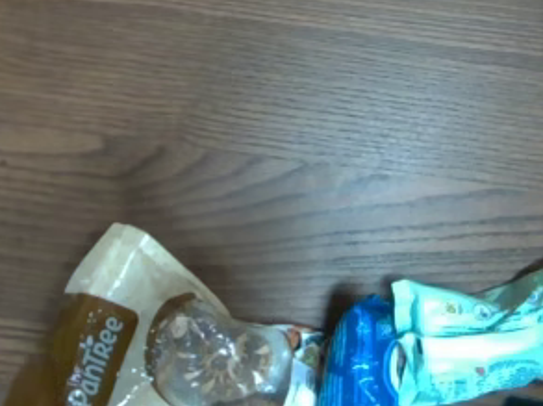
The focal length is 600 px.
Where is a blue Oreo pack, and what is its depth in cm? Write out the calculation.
Location: (358, 393)
Edges: (321, 392), (395, 392)
Apparent size = 395 − 321 = 74 px
True size ≈ 4.3 cm
Depth = focal length × true size / apparent size = 600 × 4.3 / 74 = 34.9 cm
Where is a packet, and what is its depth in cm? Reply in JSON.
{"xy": [162, 401], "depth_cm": 34.9}
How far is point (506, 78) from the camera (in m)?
0.41
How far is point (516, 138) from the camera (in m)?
0.41
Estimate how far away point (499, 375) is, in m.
0.36
